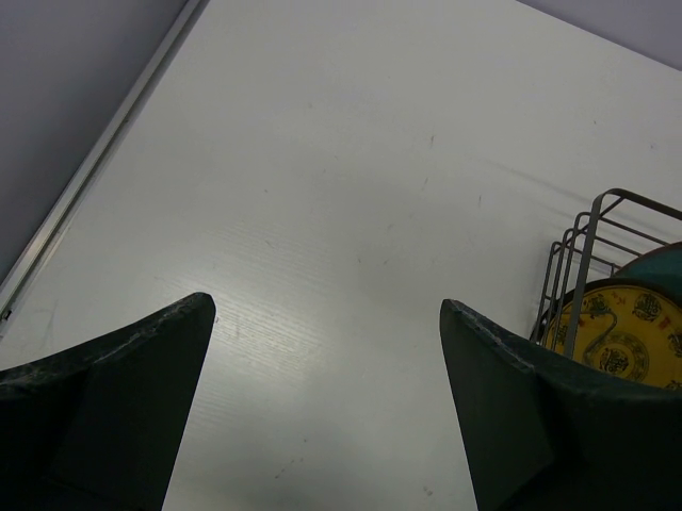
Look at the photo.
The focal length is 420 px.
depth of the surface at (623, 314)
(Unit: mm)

Approx. 364 millimetres

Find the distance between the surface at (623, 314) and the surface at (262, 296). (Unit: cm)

Approx. 32.3 centimetres

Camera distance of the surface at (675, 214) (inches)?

Approx. 14.1 inches

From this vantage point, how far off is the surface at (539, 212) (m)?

Approx. 0.468 metres

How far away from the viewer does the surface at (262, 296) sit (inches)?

Approx. 15.4 inches

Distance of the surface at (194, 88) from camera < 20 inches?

Yes

